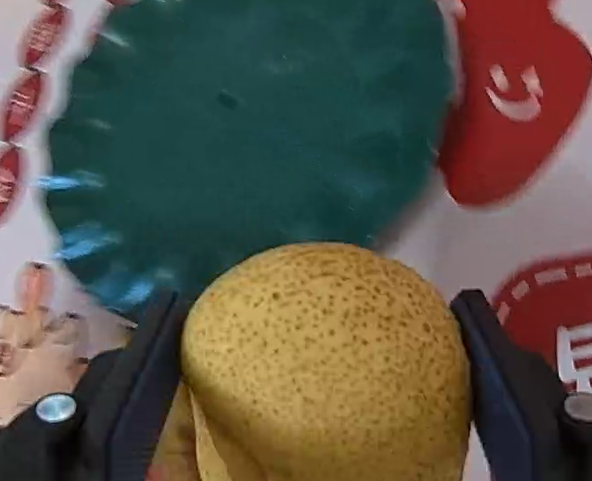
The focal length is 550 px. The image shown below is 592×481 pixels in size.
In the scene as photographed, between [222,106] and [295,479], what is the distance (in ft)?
0.741

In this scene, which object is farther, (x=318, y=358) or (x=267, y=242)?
(x=267, y=242)

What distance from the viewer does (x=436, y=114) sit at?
219mm

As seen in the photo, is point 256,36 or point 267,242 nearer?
point 267,242

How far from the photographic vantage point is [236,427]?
0.323 ft

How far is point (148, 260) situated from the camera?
0.269 metres

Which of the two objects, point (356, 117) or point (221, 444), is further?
point (356, 117)

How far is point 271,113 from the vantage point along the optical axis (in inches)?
10.68

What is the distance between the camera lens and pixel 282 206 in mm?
256

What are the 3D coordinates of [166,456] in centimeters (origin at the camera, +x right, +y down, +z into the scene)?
(-5.3, 9.1, 21.0)

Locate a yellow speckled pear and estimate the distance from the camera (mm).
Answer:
(324,400), 92 mm

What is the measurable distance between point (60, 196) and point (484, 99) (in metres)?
0.236

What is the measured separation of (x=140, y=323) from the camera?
4.20 inches

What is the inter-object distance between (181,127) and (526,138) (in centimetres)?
18.1

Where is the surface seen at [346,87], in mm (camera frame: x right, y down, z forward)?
(25, -74, 257)

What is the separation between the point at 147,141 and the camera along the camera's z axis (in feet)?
0.985

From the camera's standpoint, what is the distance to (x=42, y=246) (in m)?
0.322

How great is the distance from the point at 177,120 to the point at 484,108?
0.166 m
